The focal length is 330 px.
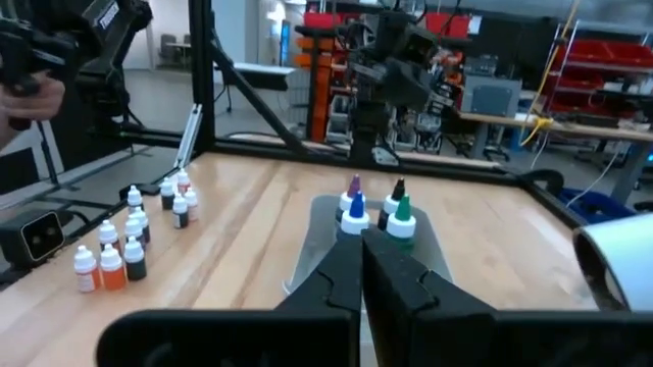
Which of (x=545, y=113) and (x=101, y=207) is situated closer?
(x=101, y=207)

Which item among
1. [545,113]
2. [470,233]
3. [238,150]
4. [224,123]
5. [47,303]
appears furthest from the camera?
[224,123]

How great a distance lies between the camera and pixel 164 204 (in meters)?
0.496

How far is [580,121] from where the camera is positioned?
227.9 centimetres

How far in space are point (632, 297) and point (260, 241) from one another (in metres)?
0.377

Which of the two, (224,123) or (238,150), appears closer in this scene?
(238,150)

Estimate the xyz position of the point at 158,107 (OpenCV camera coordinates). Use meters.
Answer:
(-1.744, -0.808, 3.409)

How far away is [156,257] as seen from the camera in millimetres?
394

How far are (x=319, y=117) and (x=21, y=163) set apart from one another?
1932mm

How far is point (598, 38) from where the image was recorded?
3.713 metres

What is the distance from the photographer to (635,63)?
11.012ft

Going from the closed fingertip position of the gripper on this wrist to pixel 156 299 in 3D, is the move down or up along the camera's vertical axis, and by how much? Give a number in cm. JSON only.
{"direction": "down", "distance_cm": 9.5}

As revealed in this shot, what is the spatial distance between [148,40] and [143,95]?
997 millimetres

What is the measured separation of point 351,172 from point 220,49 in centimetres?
37.7

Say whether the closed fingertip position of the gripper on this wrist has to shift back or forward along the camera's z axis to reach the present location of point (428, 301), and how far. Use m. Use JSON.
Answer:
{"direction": "back", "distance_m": 0.047}

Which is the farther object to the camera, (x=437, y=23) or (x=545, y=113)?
(x=545, y=113)

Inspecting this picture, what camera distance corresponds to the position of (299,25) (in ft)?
8.194

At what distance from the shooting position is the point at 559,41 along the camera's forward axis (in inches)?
135.80

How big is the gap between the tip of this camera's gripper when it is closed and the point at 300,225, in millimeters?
392

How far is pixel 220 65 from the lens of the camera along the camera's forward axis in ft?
2.290

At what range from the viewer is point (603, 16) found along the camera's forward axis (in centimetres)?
379.0

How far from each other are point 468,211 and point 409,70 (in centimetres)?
27.9

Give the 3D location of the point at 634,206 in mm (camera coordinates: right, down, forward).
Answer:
(2286, 153, 2468)

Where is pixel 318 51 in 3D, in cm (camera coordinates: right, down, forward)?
(-6.7, -99.0, 244.4)

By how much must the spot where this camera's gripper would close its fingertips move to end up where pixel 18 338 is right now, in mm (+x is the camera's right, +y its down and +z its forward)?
(-269, 109, 168)

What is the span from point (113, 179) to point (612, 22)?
17.466ft

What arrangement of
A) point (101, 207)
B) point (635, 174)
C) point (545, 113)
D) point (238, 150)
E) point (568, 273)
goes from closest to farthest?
point (568, 273) < point (238, 150) < point (101, 207) < point (545, 113) < point (635, 174)
